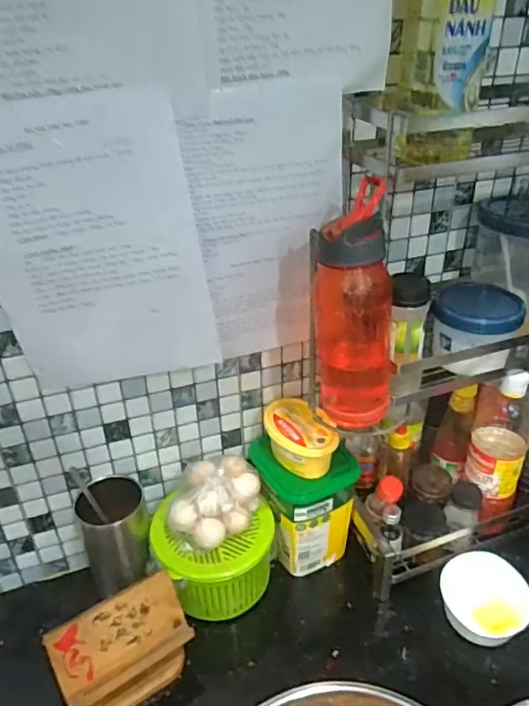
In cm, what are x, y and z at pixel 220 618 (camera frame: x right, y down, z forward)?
(-5.6, 34.2, 70.5)

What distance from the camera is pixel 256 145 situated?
0.546 metres

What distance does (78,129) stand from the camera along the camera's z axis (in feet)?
1.613

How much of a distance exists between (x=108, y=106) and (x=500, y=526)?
730 millimetres

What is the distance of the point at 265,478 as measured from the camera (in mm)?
726

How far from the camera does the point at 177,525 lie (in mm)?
668

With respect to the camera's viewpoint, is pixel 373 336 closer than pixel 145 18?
No

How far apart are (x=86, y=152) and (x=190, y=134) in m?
0.097

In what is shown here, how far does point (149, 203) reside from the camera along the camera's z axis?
0.532 meters

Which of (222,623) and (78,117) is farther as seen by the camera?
(222,623)

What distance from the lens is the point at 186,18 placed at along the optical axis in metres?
0.469

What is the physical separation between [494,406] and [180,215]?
483mm

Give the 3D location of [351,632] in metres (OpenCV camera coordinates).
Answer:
(0.119, 0.384, 0.749)

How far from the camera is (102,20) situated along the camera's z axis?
1.501 ft

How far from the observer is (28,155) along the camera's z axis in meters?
0.491

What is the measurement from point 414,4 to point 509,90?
205 mm

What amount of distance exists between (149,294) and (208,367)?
6.16 inches

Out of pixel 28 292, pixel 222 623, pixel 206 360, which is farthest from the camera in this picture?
pixel 222 623

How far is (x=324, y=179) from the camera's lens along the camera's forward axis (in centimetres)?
58.6

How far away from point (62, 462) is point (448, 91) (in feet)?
1.997

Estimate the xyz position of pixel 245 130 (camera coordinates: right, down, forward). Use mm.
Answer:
(-18, -219, 537)

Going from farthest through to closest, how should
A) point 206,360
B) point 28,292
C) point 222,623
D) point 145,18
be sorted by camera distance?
point 222,623 > point 206,360 > point 28,292 > point 145,18

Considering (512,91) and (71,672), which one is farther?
(512,91)
